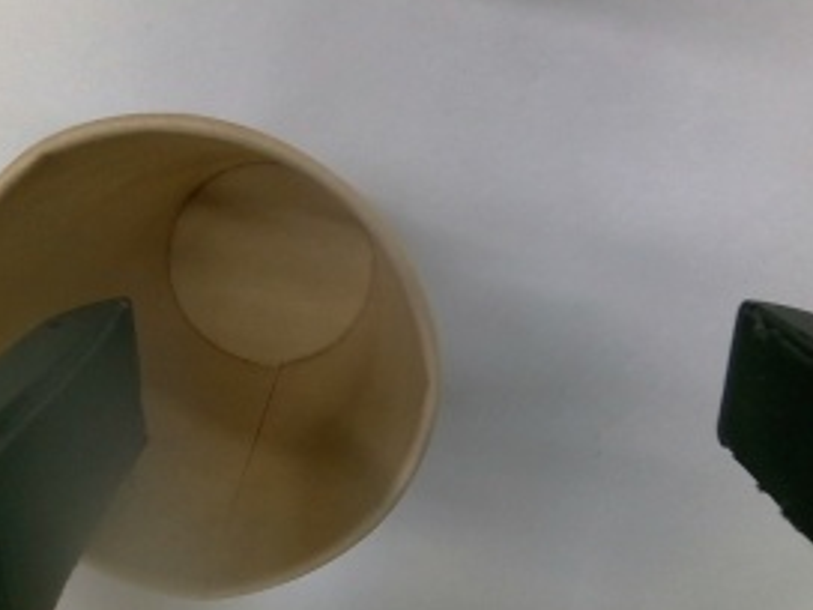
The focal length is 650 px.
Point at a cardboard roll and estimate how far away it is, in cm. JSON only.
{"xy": [165, 210], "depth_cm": 15.7}
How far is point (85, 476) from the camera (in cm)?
7.6
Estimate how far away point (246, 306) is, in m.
0.171
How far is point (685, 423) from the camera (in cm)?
18.3
